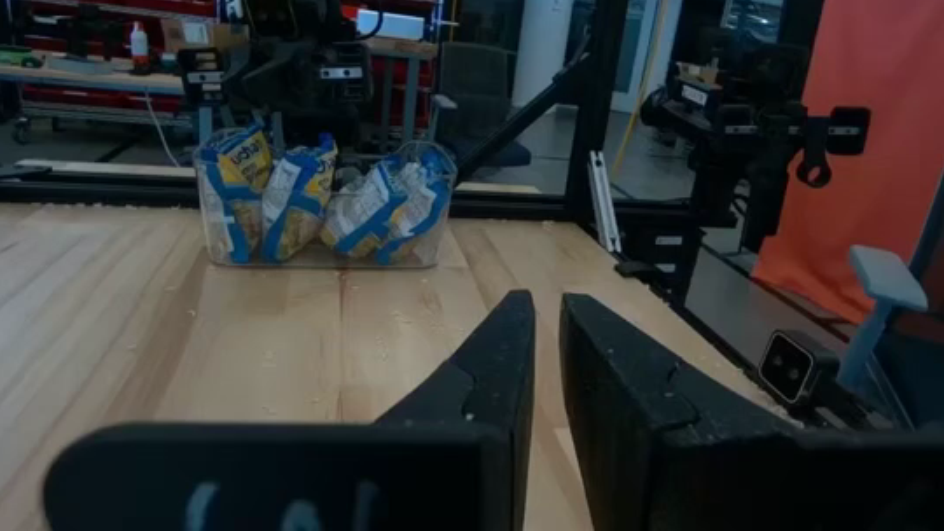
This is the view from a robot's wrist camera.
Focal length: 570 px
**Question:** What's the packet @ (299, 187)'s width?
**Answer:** ~0.056 m

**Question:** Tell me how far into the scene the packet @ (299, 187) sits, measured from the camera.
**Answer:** ~0.533 m

